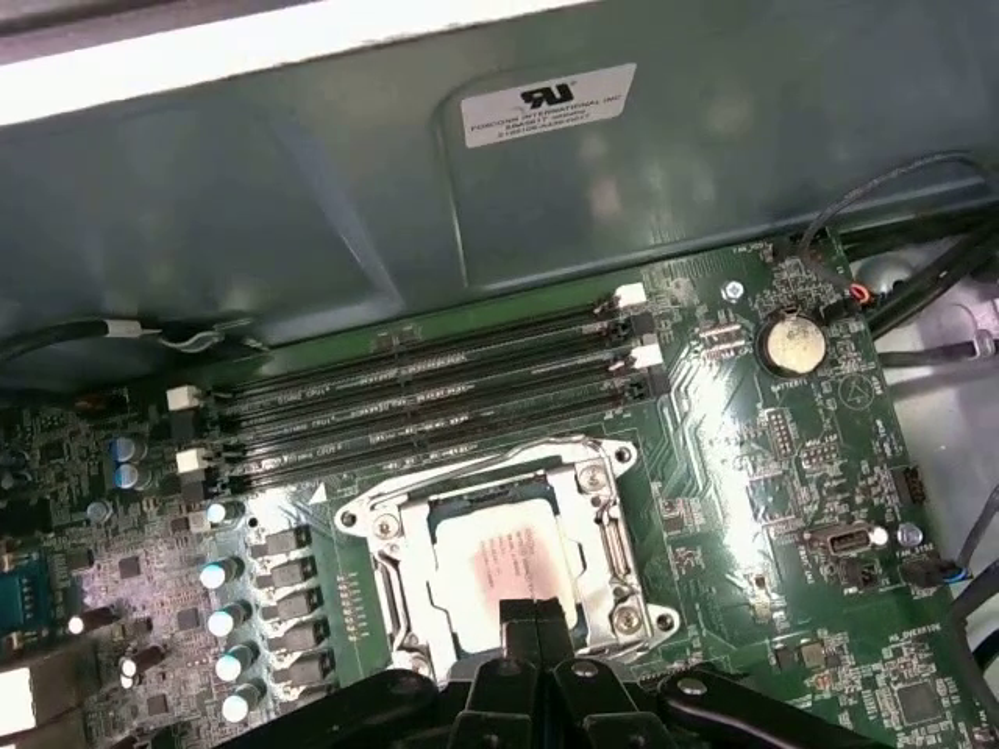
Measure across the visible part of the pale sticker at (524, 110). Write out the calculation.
Physical size ≈ 3.0 cm
Edges: (464, 123), (628, 88)
Size in the image = √((628 − 464)² + (123 − 88)²) = 168 px
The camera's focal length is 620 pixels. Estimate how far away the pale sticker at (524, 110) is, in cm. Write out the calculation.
Distance = focal length × physical size / size in the image = 620 × 3.0 / 168 = 11.1 cm
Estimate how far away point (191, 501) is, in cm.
19.1
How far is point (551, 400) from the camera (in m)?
0.210
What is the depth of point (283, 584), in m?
0.198
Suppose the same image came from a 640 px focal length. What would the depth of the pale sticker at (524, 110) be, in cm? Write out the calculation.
Distance = focal length × physical size / size in the image = 640 × 3.0 / 168 = 11.4 cm
